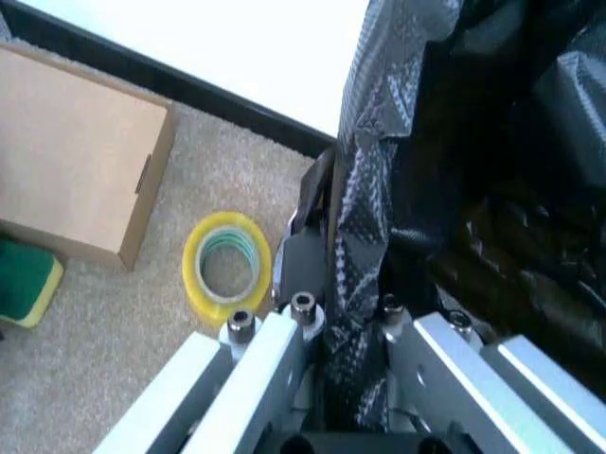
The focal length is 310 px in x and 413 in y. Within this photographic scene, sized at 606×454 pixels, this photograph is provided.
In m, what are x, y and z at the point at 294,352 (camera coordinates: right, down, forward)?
(-0.001, 0.026, 0.086)

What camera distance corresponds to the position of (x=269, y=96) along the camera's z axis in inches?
20.16

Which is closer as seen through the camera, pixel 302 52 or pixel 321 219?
pixel 321 219

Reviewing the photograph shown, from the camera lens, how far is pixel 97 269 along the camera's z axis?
16.17 inches

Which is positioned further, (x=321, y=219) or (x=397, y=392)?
(x=321, y=219)

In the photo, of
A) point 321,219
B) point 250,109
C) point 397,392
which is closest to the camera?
point 397,392

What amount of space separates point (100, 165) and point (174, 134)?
12.7 cm

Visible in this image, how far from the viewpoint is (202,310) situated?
0.406m

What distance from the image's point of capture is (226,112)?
53.8cm

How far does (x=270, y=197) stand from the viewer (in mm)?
529

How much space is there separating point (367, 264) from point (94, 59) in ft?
1.898

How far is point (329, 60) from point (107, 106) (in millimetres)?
324

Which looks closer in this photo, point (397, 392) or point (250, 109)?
point (397, 392)

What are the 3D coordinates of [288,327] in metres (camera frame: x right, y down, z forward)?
(-0.003, 0.020, 0.086)

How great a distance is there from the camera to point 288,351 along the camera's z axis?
0.265 feet

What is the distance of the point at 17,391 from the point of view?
0.345 m

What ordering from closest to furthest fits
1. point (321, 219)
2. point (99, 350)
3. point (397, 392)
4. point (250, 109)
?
point (397, 392) → point (321, 219) → point (99, 350) → point (250, 109)

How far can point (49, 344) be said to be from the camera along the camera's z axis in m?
0.368

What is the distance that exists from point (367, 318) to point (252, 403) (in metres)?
0.041

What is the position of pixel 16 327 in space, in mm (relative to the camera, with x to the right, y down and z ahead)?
(-335, 87, 364)

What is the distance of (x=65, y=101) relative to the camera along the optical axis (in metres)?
0.423

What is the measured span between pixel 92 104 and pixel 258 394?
490 mm

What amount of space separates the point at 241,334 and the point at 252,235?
1.216 ft
